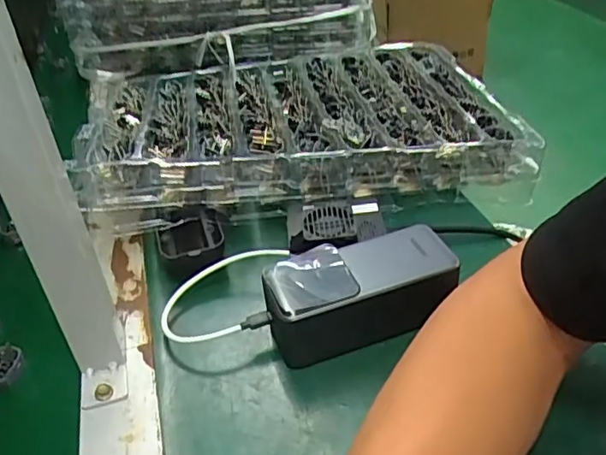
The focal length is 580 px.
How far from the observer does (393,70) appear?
664 millimetres

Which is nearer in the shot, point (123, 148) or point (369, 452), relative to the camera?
point (369, 452)

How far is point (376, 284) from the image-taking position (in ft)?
1.252

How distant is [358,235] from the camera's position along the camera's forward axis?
0.437 meters

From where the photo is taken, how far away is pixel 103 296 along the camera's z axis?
1.267 ft

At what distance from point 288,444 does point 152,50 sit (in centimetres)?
58.8

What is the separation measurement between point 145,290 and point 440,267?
0.759 ft

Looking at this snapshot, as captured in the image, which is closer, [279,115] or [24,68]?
[24,68]

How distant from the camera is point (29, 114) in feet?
0.963

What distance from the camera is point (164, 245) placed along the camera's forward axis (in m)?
0.488

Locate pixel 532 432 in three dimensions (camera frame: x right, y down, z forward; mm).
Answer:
(122, 109, 309)

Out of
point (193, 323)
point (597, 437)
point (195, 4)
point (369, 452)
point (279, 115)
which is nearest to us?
point (369, 452)

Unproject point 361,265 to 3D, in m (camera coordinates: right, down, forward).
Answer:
(0.040, 0.026, 0.394)

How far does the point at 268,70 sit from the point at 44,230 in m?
0.410

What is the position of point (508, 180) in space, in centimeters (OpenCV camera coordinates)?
(18.3, -4.2, 51.7)

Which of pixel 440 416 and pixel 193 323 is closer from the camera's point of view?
pixel 440 416

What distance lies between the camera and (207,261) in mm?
460

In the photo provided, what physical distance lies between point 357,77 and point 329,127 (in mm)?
127

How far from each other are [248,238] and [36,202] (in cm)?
21.0

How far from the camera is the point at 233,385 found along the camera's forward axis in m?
0.392

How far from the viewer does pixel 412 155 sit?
515 millimetres

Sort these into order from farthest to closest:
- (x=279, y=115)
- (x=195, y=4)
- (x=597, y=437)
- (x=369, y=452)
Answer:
(x=195, y=4), (x=279, y=115), (x=597, y=437), (x=369, y=452)

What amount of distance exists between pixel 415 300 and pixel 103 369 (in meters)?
0.219
